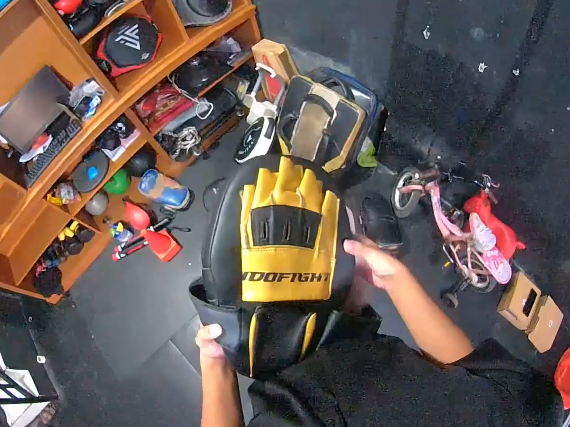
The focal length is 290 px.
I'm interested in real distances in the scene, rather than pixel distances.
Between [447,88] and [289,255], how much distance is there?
1198 millimetres

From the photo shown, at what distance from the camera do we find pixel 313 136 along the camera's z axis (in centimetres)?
149.8

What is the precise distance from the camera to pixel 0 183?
0.989m

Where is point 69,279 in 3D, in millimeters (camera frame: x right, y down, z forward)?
(-1512, 483, 1610)

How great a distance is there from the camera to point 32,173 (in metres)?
1.057

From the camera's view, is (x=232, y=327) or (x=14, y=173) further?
(x=14, y=173)

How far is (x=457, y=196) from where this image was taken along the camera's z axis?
1319 millimetres

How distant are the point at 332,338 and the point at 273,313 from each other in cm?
11.5

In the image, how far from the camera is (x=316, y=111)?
55.86 inches

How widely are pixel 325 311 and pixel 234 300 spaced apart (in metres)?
0.144

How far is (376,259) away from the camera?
45.1cm

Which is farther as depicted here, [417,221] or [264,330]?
[417,221]

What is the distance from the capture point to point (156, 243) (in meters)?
1.658

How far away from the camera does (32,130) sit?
3.427 feet

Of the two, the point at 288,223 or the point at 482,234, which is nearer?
the point at 288,223

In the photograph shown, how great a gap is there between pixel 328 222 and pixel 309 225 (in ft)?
0.121

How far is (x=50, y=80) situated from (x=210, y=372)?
155.8cm

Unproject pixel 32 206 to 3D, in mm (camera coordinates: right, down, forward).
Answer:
(-1336, -39, 1111)

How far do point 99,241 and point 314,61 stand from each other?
72.96 inches

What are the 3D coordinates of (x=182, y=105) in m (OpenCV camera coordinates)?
(-0.629, -0.688, 1.656)

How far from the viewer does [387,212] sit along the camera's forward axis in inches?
63.15
